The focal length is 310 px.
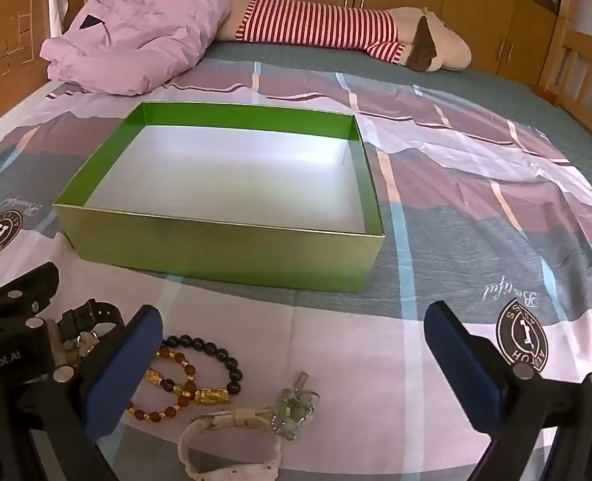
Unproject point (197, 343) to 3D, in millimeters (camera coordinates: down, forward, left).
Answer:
(79, 223, 74)

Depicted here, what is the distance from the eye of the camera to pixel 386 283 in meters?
0.28

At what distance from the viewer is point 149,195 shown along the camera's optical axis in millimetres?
334

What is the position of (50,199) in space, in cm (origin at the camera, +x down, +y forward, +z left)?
(-4.6, 31.3, 31.9)

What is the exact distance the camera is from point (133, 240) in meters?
0.23

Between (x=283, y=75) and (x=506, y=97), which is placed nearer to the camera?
(x=283, y=75)

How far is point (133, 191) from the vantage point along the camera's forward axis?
0.34m

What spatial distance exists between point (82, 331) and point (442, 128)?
2.089 ft

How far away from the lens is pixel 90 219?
0.719ft

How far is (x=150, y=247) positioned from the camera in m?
0.24

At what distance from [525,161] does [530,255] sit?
0.990 feet

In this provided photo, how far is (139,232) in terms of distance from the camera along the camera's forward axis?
0.745 ft

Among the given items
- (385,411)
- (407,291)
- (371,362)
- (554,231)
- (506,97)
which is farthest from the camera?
(506,97)

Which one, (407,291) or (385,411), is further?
(407,291)

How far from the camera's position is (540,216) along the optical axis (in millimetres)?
376

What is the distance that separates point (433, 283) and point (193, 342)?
225 mm

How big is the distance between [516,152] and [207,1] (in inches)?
33.88

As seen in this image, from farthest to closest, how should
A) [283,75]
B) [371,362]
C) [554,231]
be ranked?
[283,75], [554,231], [371,362]

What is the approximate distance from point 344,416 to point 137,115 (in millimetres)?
393

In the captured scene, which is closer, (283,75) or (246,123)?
(246,123)

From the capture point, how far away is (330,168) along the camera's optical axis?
0.40 m

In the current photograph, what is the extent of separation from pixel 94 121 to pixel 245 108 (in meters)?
0.32

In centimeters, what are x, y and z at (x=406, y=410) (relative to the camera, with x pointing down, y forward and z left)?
(13.0, 20.3, -8.3)
